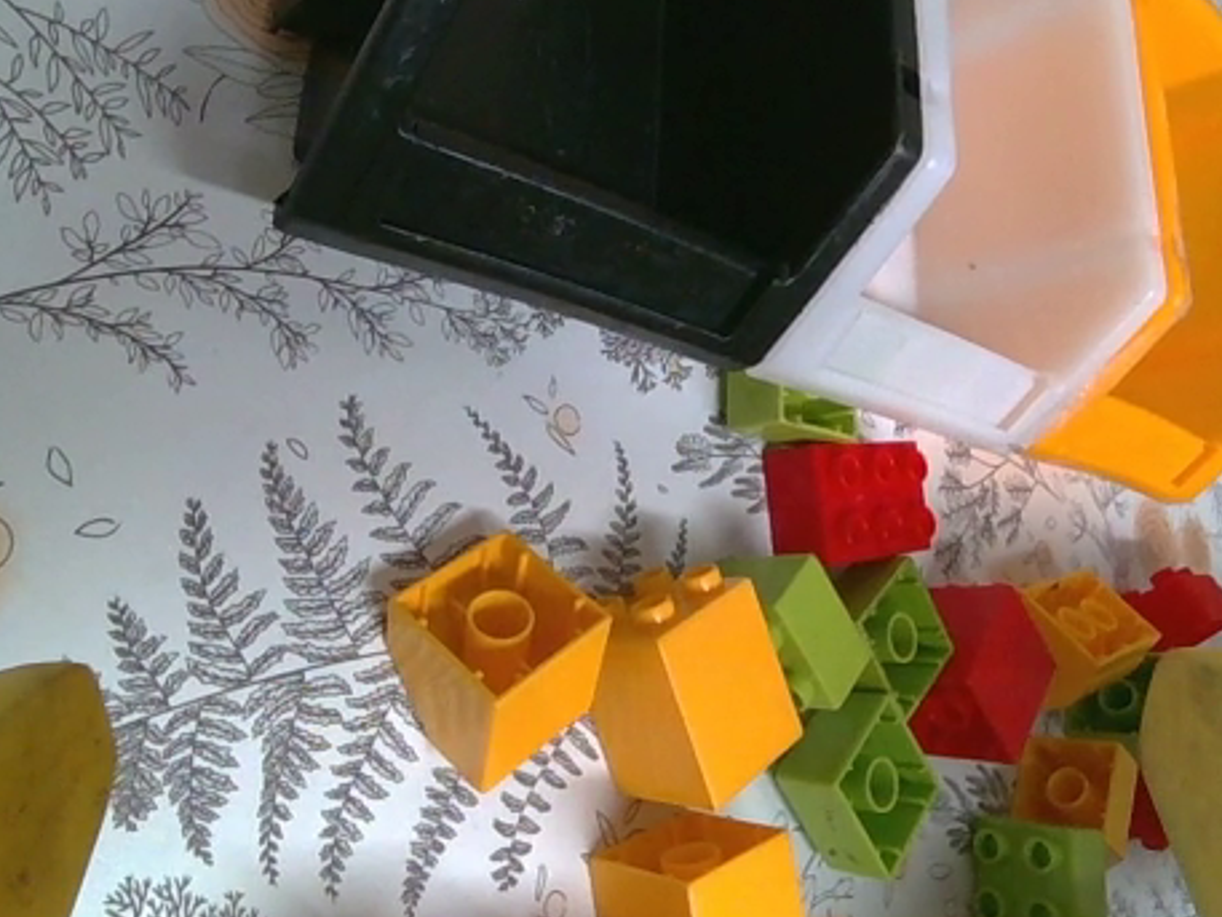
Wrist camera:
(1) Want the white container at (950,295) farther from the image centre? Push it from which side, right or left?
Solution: Left
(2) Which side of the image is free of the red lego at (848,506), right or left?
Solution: Left
